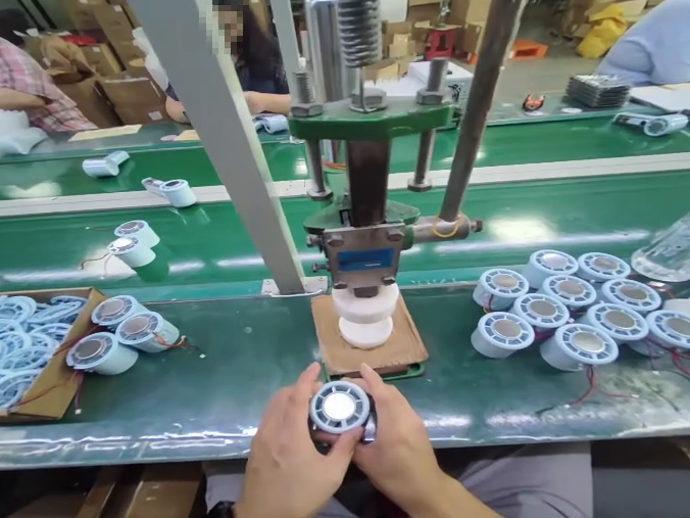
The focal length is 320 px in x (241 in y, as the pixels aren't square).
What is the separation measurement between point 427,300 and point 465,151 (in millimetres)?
318

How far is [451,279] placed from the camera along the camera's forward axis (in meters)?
0.50

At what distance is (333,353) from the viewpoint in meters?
0.38

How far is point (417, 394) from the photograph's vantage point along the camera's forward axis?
370 millimetres

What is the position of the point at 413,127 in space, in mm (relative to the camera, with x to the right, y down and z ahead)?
(30, -77, 143)

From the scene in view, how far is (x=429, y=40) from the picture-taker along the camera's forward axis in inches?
150.78

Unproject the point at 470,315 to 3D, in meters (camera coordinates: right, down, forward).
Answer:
(0.175, 0.103, 0.450)

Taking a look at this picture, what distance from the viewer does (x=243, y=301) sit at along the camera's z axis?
487 mm

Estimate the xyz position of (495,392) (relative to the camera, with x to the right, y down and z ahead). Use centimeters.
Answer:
(17.3, 20.2, 37.2)

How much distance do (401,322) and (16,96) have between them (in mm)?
1443

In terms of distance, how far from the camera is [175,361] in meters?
0.42

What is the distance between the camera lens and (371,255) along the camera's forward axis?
0.754 ft

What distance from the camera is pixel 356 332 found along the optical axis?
0.37 metres

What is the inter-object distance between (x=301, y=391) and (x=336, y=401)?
62 mm

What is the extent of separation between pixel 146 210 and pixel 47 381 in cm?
53.2

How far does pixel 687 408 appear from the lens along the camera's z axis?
0.36 meters
